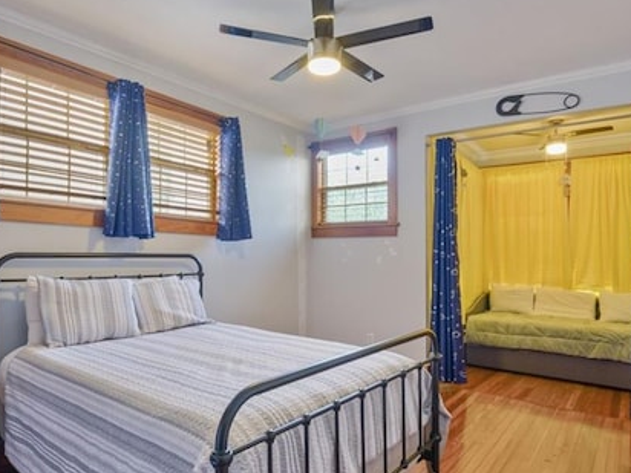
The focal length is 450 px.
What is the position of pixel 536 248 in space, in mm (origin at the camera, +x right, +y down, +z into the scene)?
(2652, 163, 5477)

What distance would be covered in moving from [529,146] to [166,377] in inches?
200

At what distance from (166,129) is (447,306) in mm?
2927

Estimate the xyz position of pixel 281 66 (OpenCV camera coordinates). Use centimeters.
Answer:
(-27, -126, 343)

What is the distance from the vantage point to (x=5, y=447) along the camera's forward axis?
2.25m

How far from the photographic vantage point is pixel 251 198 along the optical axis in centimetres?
429

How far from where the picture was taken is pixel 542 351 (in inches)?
176

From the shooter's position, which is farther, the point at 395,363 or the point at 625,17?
the point at 625,17

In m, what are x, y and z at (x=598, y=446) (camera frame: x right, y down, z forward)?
(1.78, 1.33, 2.80)

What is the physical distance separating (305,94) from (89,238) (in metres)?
2.20

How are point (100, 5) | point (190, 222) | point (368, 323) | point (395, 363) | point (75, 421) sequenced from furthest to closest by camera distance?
point (368, 323), point (190, 222), point (100, 5), point (395, 363), point (75, 421)

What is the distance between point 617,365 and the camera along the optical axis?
4.11m

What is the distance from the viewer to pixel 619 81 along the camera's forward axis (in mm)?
3501

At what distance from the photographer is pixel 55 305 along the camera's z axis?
2.45m

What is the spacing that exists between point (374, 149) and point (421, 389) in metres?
2.96

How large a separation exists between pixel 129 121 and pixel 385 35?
6.04 feet

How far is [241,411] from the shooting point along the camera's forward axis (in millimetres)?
1405

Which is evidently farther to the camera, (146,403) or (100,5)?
(100,5)

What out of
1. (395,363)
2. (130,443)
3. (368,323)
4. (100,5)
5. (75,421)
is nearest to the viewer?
(130,443)

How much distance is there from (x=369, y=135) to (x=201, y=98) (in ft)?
5.67

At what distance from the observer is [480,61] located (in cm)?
340

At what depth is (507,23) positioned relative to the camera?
9.41 ft

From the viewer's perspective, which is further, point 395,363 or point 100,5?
point 100,5
